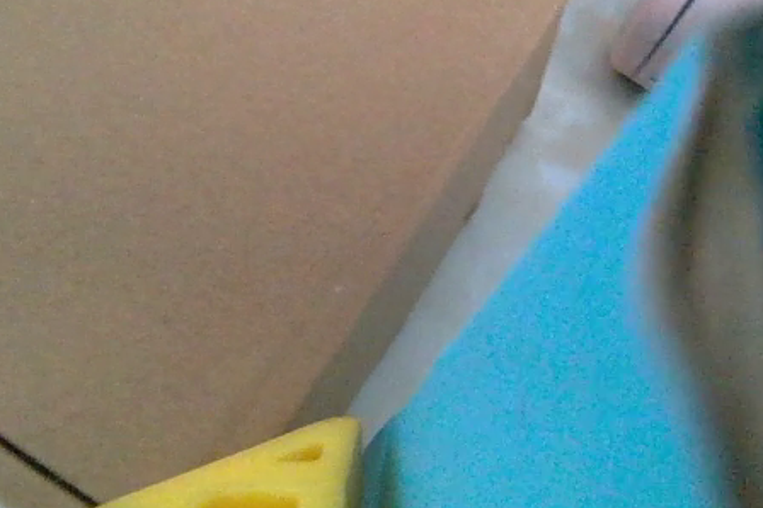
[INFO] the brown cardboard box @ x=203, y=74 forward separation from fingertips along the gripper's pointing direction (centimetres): 5
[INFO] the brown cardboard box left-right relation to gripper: left
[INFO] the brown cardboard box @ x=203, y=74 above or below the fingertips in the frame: above
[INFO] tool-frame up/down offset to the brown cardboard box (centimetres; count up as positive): 4
